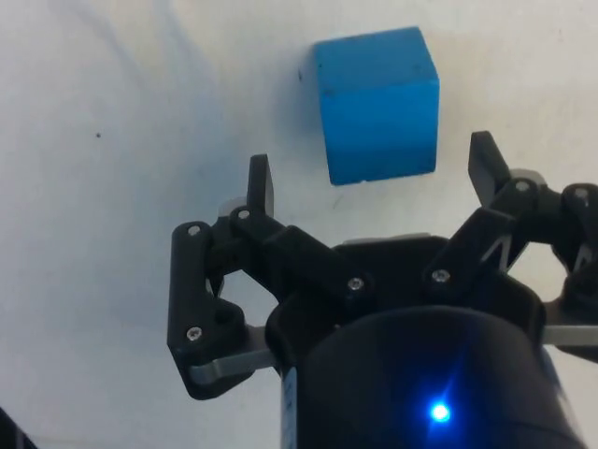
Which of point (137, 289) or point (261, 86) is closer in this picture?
point (261, 86)

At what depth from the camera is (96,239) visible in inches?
14.03

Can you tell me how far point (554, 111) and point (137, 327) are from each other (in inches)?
12.13

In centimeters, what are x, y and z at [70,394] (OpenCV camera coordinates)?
(-19.0, 13.2, 47.4)

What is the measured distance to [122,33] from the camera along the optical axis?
0.877ft

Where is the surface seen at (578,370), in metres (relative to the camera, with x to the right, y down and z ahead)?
(0.228, 0.112, 0.471)

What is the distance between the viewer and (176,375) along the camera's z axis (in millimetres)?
460

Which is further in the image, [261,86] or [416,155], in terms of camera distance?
[261,86]

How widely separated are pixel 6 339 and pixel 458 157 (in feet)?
1.129

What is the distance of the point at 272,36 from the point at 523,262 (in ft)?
0.741

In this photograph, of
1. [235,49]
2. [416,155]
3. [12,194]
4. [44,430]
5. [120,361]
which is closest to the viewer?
[416,155]

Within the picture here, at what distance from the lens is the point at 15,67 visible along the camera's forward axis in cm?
27.8

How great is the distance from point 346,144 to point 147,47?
0.109 meters

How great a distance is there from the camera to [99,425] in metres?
0.509

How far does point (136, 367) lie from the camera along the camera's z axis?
0.450m

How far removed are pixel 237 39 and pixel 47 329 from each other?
0.266 m

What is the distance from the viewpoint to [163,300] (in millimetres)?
397

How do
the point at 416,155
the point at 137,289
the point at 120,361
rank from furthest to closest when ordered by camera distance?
the point at 120,361
the point at 137,289
the point at 416,155

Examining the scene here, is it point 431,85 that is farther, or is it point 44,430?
point 44,430

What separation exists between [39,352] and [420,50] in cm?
35.5

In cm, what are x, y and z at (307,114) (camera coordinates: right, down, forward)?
(0.4, -6.3, 29.9)

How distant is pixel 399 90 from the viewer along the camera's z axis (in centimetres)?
22.9

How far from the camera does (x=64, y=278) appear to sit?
0.380 m
